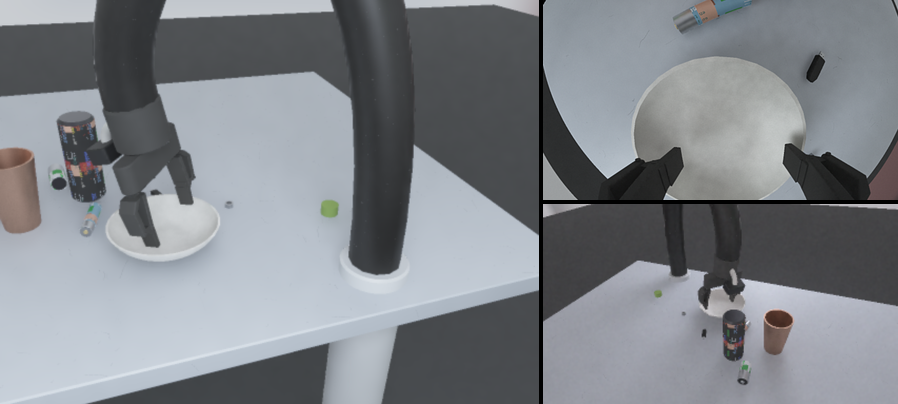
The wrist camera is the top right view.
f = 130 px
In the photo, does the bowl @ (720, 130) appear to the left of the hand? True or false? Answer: true
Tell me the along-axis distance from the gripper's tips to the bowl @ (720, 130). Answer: 18 mm
